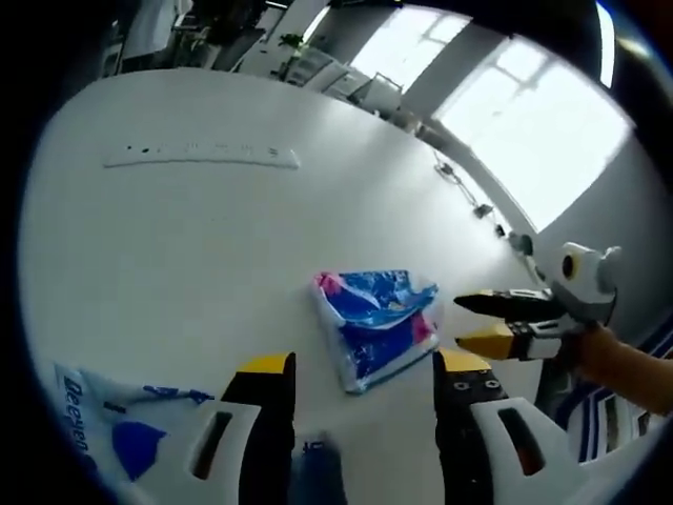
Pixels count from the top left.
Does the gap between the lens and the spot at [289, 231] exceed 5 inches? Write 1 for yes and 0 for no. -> 1
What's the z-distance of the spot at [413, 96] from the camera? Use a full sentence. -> The estimated depth of the spot at [413, 96] from the camera is 2.230 meters.
